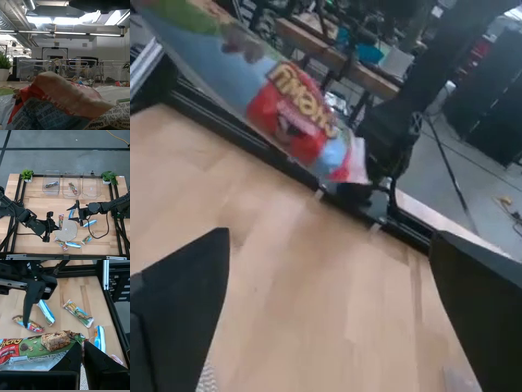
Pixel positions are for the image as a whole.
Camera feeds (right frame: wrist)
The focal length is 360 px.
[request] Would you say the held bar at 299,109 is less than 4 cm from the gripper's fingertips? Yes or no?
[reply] No.
